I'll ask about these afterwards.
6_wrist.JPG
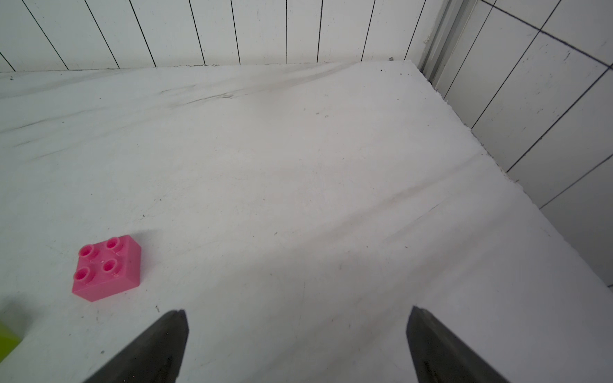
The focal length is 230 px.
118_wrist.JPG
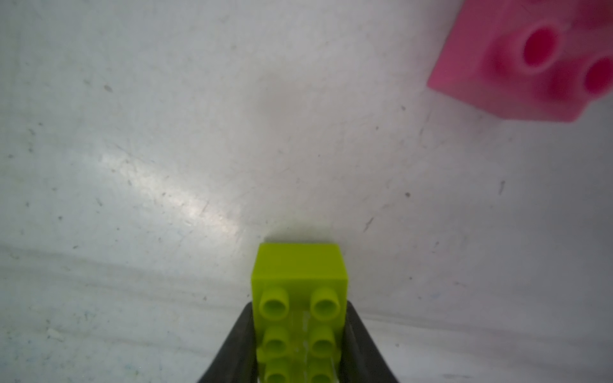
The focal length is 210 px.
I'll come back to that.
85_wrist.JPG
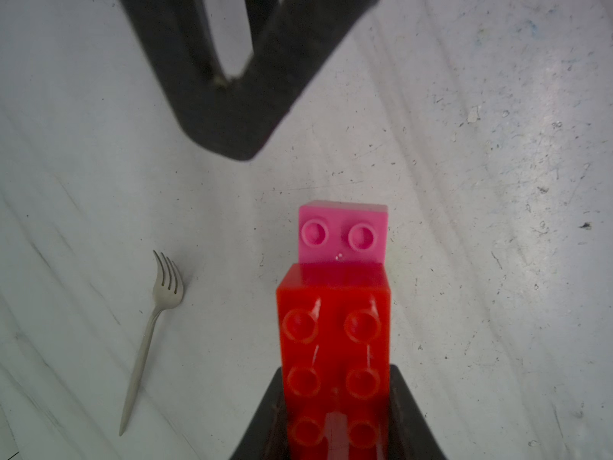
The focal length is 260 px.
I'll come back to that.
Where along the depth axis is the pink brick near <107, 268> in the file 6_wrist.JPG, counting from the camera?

15.3 cm.

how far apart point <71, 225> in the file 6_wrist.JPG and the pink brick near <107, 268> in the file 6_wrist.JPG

7.9 cm.

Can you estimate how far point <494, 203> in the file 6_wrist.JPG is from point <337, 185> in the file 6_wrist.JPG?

15.1 cm.

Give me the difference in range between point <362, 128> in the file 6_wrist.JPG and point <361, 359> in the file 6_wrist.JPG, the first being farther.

14.7 cm.

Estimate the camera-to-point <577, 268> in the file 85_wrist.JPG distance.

14.3 cm.

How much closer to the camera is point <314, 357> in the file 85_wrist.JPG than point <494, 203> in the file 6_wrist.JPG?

16.6 cm.

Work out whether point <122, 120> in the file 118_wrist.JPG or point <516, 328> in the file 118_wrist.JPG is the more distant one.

Point <516, 328> in the file 118_wrist.JPG.

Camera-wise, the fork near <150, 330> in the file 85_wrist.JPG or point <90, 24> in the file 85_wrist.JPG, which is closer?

Point <90, 24> in the file 85_wrist.JPG.

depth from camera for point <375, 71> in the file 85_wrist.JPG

15.2 cm.

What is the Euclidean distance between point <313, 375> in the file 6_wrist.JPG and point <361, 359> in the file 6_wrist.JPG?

3.2 cm.

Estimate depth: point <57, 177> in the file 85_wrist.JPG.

23.1 cm.

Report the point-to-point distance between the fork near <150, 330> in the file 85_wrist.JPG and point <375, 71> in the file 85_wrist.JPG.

25.5 cm.

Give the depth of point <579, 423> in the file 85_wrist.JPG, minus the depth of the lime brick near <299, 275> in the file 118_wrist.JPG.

8.7 cm.

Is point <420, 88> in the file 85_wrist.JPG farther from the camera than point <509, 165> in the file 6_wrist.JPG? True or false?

False.

